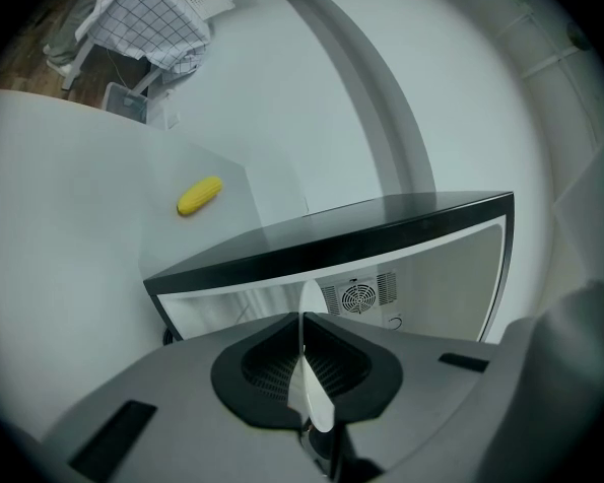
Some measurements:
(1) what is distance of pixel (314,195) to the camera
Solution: Roughly 25.8 inches from the viewpoint.
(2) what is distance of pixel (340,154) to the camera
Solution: Roughly 23.7 inches from the viewpoint.
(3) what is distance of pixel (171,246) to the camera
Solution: Roughly 9.3 inches from the viewpoint.
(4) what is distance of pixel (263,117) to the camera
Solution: Roughly 23.1 inches from the viewpoint.
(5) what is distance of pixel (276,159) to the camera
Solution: Roughly 24.9 inches from the viewpoint.
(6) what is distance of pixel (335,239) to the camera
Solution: Roughly 4.3 inches from the viewpoint.
